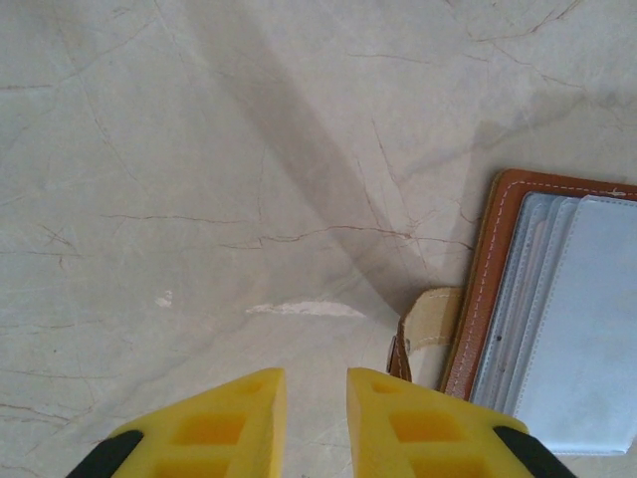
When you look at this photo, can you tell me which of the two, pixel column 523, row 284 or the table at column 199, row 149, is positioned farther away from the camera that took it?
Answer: Pixel column 523, row 284.
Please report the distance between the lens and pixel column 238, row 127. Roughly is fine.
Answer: Its depth is about 11 centimeters.
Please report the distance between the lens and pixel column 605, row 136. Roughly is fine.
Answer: Somewhere near 13 centimeters.
